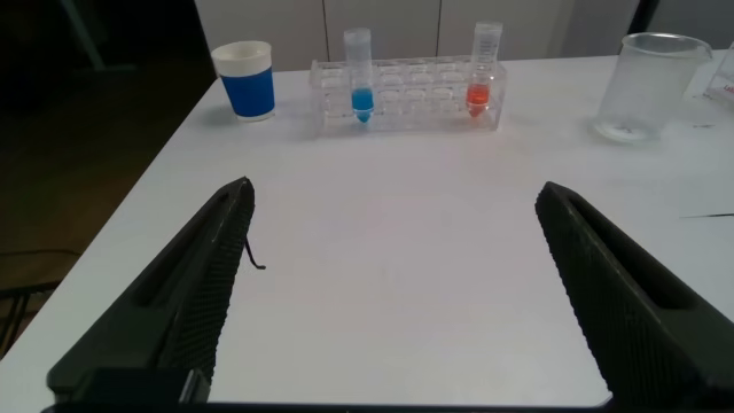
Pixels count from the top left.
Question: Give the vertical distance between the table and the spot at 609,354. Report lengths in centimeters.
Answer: 16.9 cm

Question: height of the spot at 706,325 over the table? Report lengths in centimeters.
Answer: 18.6 cm

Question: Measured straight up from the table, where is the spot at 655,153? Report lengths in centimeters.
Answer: 0.0 cm

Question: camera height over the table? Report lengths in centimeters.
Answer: 24.9 cm

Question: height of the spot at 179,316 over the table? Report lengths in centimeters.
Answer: 18.9 cm

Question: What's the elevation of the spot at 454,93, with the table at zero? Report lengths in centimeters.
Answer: 4.6 cm

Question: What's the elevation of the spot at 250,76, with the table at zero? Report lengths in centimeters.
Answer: 6.7 cm

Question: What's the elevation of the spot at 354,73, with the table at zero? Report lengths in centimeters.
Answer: 7.4 cm

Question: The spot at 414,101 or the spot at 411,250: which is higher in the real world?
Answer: the spot at 414,101

